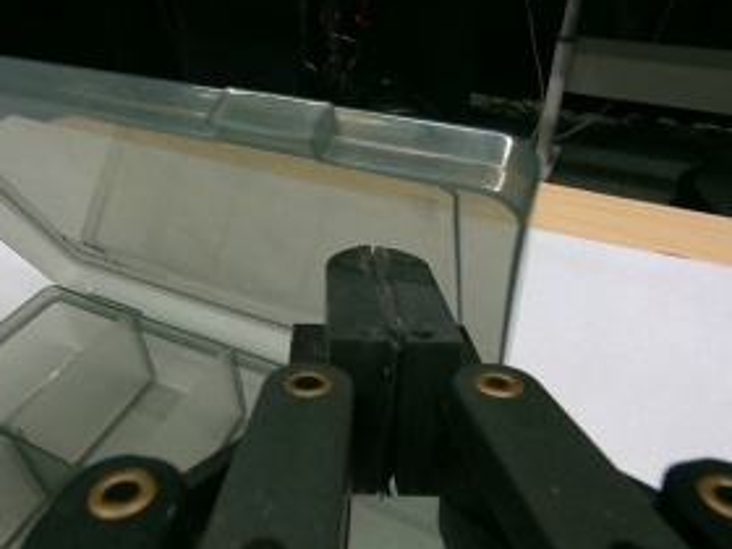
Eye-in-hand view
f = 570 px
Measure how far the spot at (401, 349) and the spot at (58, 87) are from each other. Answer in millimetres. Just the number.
92
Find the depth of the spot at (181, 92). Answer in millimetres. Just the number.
97
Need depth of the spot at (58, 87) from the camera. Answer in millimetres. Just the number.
112
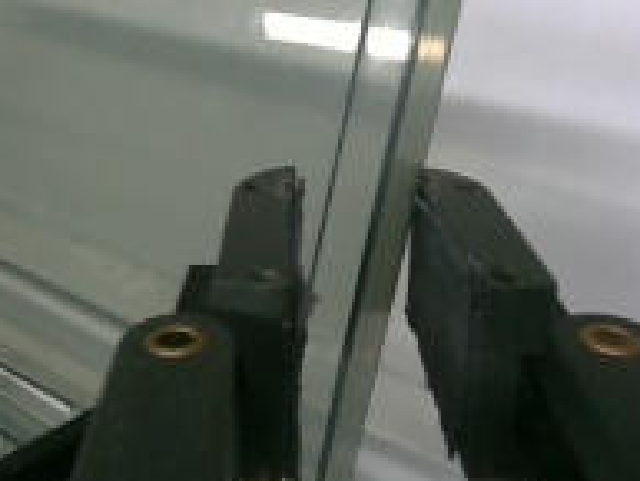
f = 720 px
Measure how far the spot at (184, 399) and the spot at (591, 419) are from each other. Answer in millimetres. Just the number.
34
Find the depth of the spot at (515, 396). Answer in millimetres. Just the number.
77
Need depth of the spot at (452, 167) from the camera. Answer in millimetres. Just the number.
159
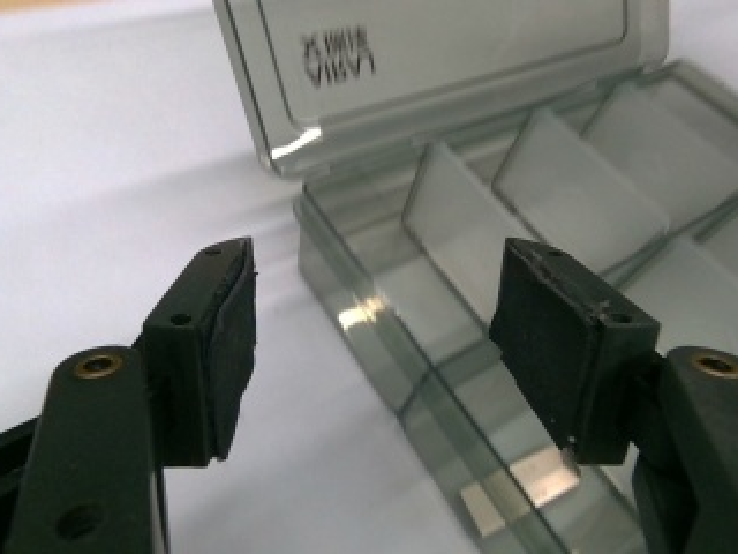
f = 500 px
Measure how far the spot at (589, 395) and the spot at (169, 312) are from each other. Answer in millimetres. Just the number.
66
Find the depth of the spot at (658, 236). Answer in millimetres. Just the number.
162
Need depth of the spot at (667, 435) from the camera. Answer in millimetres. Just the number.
70
